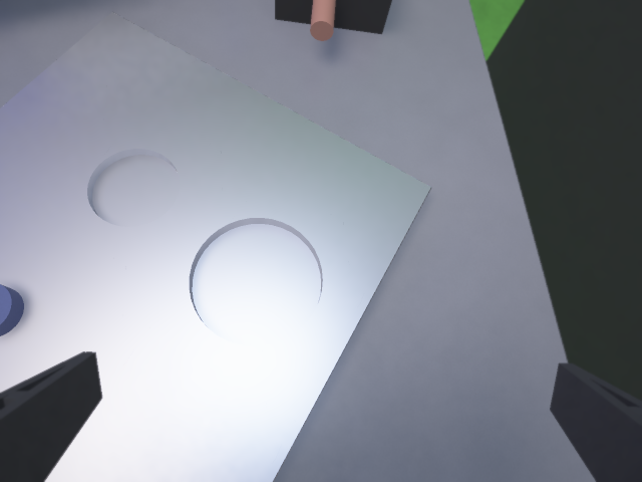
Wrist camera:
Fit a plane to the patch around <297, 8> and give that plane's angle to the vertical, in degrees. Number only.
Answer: 0
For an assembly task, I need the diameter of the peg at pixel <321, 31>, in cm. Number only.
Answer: 1
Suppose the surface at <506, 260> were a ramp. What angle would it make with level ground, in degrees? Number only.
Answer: 0
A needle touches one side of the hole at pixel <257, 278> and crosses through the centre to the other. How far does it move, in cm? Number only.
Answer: 5
